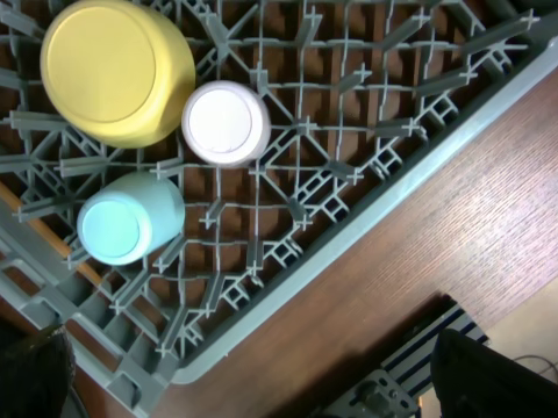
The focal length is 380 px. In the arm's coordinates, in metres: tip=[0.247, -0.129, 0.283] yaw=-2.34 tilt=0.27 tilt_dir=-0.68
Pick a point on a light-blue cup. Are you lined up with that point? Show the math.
Light-blue cup: pixel (130, 218)
Going straight down, the gripper lands at: (258, 197)
Gap right in the picture ≈ -0.093 m
Gap up in the picture ≈ -0.004 m
Picture right, in the arm's axes = (cos(yaw), sin(yaw)) = (cos(-2.34), sin(-2.34)) = (-0.696, -0.718)
Picture up, in the arm's axes = (-sin(yaw), cos(yaw)) = (0.718, -0.696)
Move = gap right * picture right + gap up * picture up = -0.093 * (-0.696, -0.718) + (-0.004) * (0.718, -0.696) = (0.062, 0.070) m
Target = tip + move = (0.247, -0.129) + (0.062, 0.070) = (0.309, -0.059) m
Length of the move = sqrt(0.062^2 + 0.070^2) = 0.094 m
Lined up (within 0.02 m)? 0.094 >= 0.02, so no
